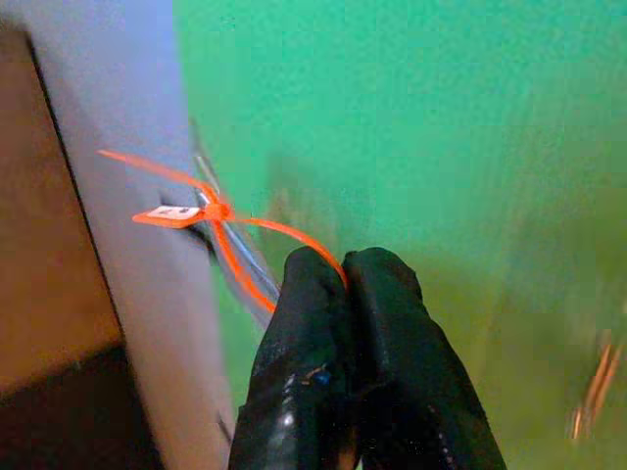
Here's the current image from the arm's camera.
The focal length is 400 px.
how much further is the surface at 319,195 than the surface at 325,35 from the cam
Roughly 25 mm
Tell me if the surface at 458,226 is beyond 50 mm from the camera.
Yes
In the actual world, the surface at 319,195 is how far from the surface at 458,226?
Roughly 48 mm
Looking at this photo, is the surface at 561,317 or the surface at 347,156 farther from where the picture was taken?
The surface at 347,156
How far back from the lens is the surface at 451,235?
Roughly 99 mm
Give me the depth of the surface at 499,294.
Roughly 97 mm
